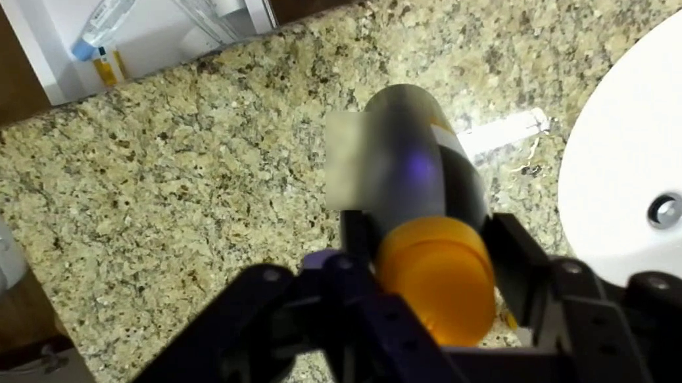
Range to the point at <501, 60>, in centimeters?
Answer: 45.3 centimetres
Which is farther from the spot the photo was taken from, the point at <146, 107> or the point at <470, 263>?
Answer: The point at <146, 107>
If I'm looking through this camera, how far away is the point at <312, 6>, in centimeters?
Answer: 127.2 centimetres
I want to know how far the point at <501, 60> is from the point at <470, 263>. I need it in centimeters.
Answer: 36.8 centimetres
How much distance separates the camera from the point at <472, 321>, in centimeters?
Answer: 13.6 centimetres
From the camera's viewpoint, is the point at <11, 82> closer in than the point at <486, 289>?
Answer: No
